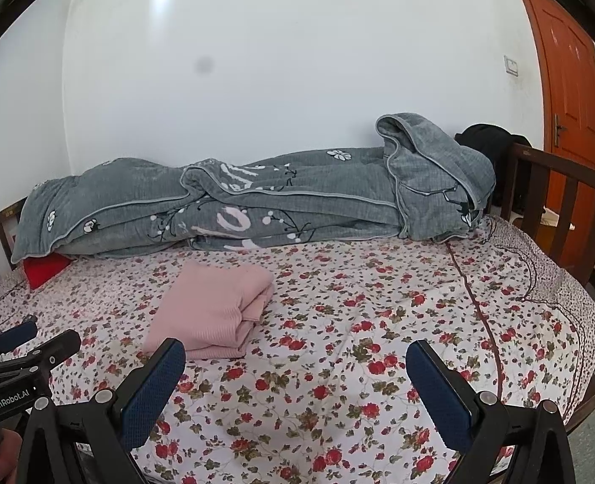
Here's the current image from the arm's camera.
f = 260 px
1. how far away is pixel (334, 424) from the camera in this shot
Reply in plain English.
Pixel (334, 424) sits about 9.8 inches away.
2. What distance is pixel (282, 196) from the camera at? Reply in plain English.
It's about 27.2 inches away.
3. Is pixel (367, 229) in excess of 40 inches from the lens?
no
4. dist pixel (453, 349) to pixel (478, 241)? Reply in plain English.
I get 18.3 inches.
